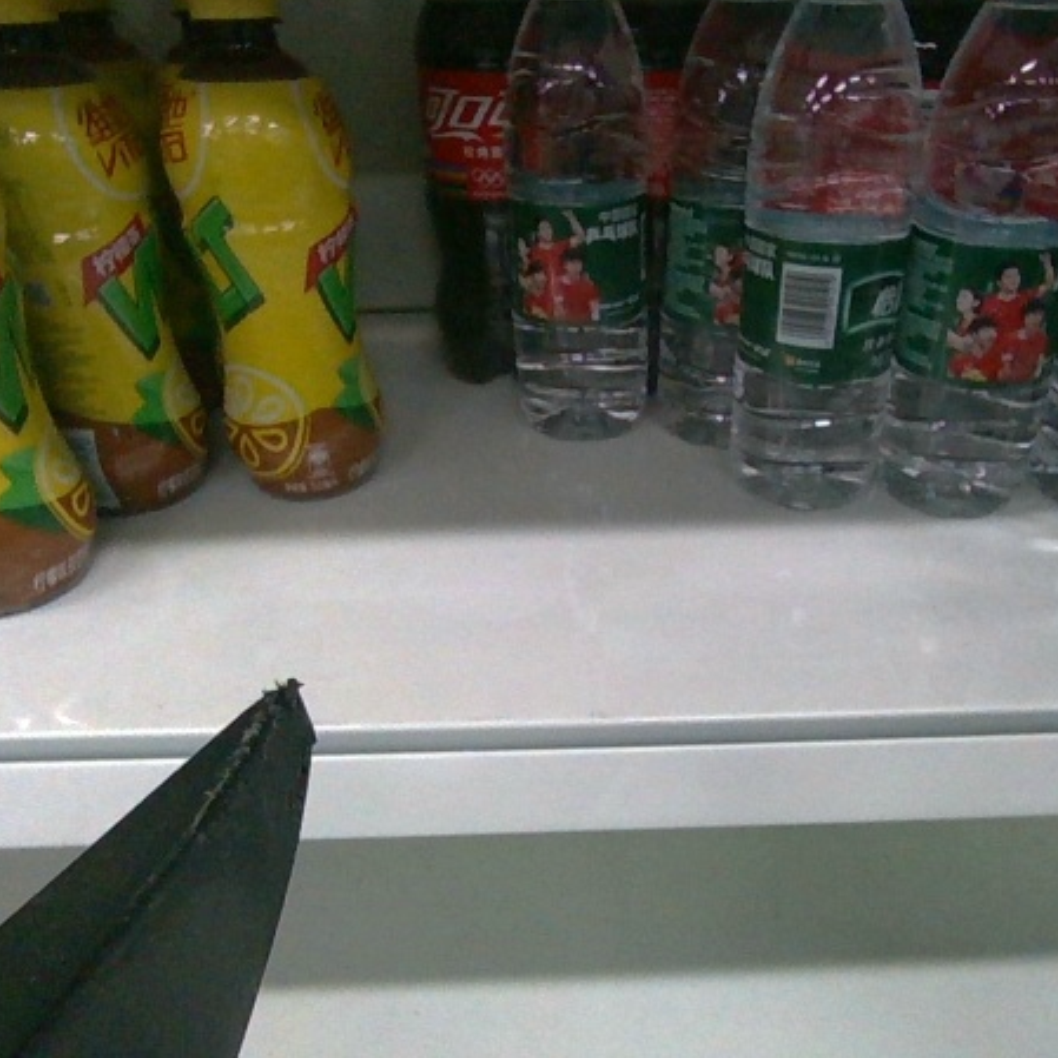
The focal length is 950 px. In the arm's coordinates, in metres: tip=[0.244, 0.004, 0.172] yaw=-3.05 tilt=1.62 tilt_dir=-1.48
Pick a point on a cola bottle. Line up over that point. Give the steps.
Cola bottle: at (472, 161)
Where the gripper would land: below the image
Offset right in the image ≈ -0.074 m
Offset up in the image ≈ 0.401 m
Image right, in the arm's axes = (cos(yaw), sin(yaw)) = (cos(-3.05), sin(-3.05)) = (-0.996, -0.091)
Image up, in the arm's axes = (-sin(yaw), cos(yaw)) = (0.091, -0.996)
Move = offset right × image right + offset up × image up = -0.074 × (-0.996, -0.091) + 0.401 × (0.091, -0.996) = (0.110, -0.393) m
Goal = tip + move = (0.244, 0.004) + (0.110, -0.393) = (0.354, -0.389) m
Distance to move = √(0.110² + (-0.393)²) = 0.408 m
Already lined up (within 0.02 m)? 0.408 ≥ 0.02, so no
